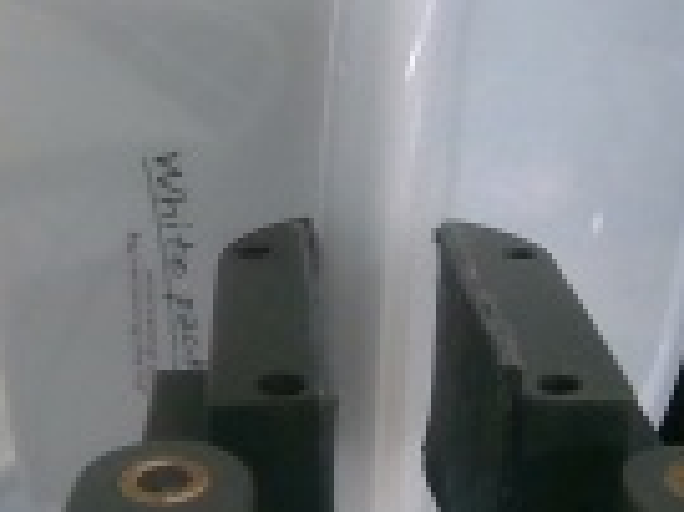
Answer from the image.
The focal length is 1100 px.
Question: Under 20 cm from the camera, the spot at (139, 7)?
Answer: Yes

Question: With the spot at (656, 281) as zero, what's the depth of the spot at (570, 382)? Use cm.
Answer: About -12.1 cm

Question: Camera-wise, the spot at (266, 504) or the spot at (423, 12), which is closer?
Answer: The spot at (266, 504)

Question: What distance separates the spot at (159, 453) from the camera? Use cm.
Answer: About 7.6 cm

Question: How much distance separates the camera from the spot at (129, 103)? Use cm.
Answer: About 14.6 cm

